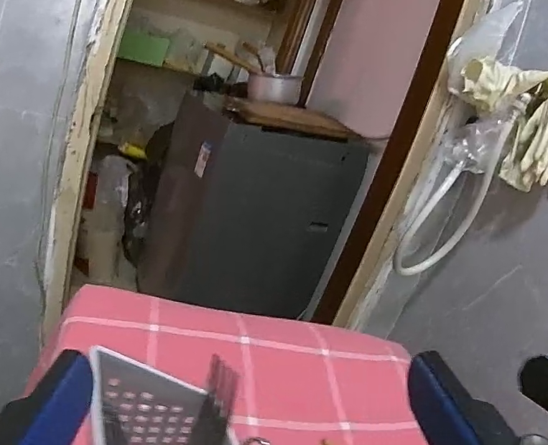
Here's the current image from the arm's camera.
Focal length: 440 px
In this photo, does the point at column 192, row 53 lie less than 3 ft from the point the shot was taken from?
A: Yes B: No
B
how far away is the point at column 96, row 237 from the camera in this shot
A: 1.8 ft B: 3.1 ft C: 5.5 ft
C
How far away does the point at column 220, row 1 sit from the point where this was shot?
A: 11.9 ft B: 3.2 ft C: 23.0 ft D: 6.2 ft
D
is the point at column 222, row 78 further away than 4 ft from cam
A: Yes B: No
A
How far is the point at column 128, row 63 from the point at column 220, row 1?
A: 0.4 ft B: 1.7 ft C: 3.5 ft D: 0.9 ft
B
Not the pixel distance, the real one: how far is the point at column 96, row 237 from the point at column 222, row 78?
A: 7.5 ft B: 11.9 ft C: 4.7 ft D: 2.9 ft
D
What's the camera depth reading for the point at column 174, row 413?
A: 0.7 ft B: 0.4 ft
A
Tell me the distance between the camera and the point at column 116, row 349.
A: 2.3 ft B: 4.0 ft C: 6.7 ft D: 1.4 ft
D
